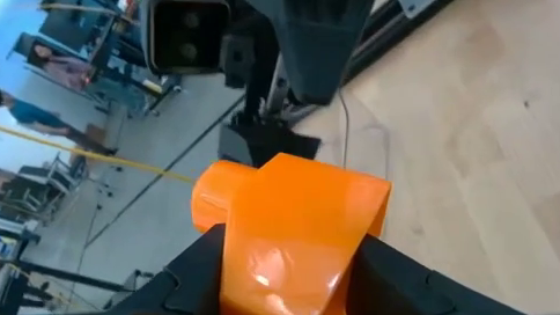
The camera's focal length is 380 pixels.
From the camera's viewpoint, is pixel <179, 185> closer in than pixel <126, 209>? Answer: Yes
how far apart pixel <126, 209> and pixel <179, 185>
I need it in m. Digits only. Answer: 1.3
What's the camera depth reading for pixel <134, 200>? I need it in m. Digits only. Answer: 4.0
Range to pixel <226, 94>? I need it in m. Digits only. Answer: 3.3
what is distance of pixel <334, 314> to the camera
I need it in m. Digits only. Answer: 0.1
